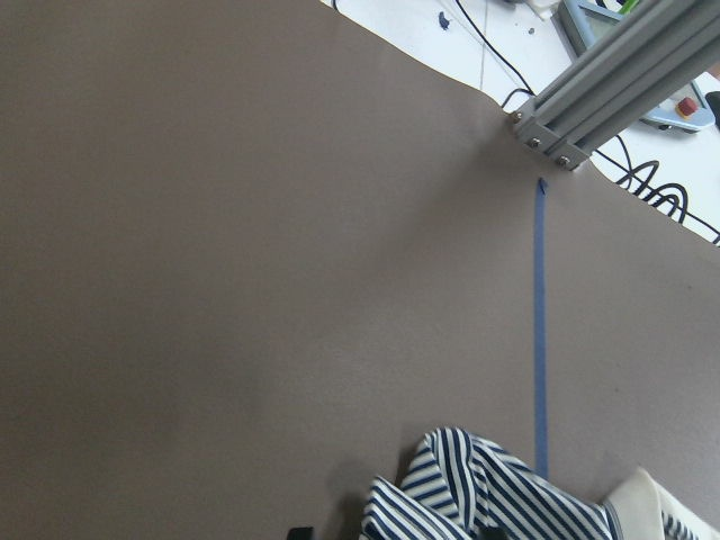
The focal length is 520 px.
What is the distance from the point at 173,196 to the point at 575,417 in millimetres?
288

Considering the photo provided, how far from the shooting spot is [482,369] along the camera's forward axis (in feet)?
1.075

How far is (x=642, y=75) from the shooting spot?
15.38 inches

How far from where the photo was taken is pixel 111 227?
24.9 cm

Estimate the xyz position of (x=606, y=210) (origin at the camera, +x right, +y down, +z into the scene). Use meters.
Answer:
(0.225, -0.057, 0.479)

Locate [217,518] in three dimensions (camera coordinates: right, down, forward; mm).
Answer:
(-60, 103, 220)

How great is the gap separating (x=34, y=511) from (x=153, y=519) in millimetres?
43

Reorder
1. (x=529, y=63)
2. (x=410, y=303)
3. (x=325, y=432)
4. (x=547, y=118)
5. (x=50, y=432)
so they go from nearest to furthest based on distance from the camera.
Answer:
(x=50, y=432) → (x=325, y=432) → (x=410, y=303) → (x=547, y=118) → (x=529, y=63)

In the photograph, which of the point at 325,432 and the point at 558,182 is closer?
the point at 325,432

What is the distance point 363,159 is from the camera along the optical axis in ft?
1.155

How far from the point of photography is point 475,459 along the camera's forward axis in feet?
0.955

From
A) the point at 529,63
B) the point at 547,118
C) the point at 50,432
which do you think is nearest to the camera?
the point at 50,432

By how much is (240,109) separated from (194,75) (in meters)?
0.032

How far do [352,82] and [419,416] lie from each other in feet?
0.777

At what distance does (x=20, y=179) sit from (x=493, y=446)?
0.909ft

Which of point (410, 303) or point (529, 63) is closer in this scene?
point (410, 303)

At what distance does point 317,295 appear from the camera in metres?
0.288

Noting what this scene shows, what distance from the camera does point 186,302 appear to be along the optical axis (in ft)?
0.823

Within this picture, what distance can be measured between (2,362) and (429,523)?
0.204 m

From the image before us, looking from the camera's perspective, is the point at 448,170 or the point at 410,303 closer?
the point at 410,303

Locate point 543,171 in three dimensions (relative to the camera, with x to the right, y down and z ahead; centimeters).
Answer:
(15.9, -8.8, 45.3)

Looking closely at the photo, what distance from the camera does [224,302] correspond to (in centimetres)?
26.0

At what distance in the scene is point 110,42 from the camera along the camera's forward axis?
11.43 inches
